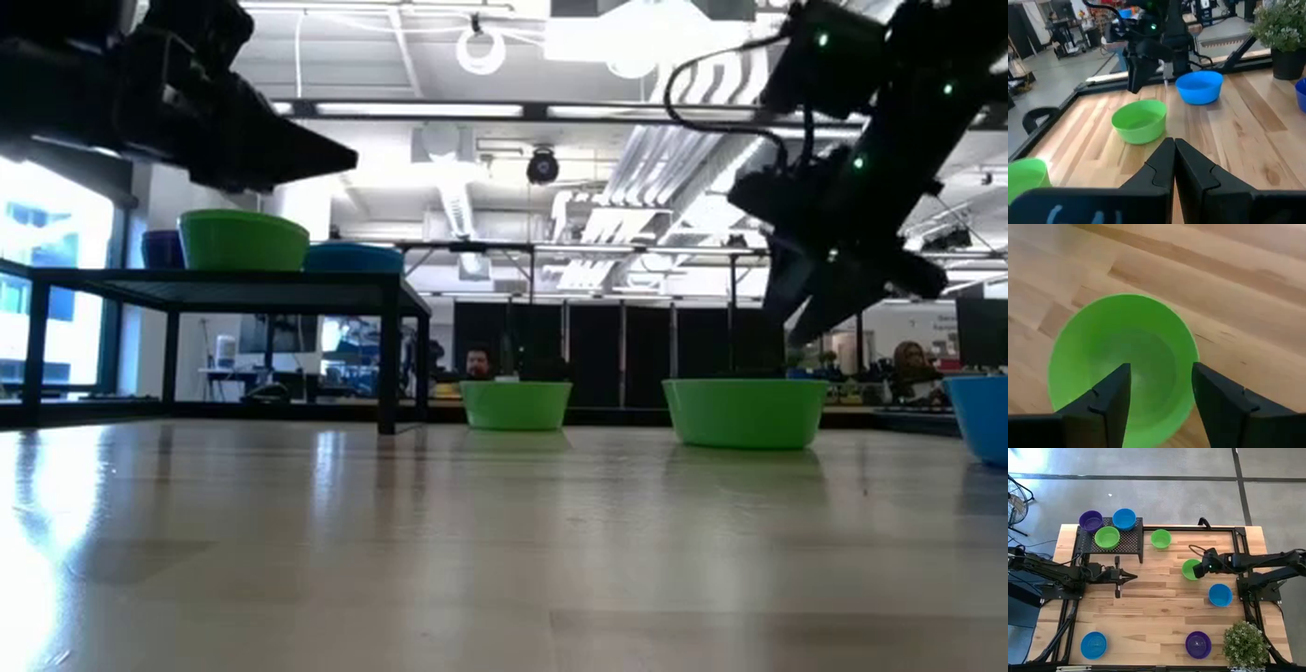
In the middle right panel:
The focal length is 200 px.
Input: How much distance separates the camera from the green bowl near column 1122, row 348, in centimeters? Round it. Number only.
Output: 20
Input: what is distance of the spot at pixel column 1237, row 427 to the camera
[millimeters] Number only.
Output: 64
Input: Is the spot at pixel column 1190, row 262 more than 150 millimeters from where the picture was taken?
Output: Yes
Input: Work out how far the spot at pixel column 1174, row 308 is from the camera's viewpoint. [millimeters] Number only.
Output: 212
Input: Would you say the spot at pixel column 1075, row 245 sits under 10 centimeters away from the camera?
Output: No
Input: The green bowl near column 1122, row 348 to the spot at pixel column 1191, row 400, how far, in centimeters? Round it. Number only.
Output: 9
